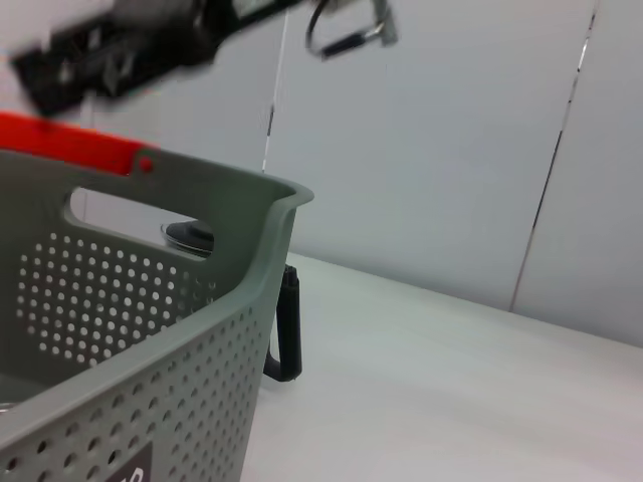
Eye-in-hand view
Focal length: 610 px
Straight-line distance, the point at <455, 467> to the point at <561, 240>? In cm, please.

43.7 cm

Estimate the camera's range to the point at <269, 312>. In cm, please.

32.0 cm

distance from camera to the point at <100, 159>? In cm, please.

39.0 cm

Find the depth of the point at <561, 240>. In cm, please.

78.4 cm

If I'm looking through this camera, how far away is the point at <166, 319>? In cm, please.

39.2 cm

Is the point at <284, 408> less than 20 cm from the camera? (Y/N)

N

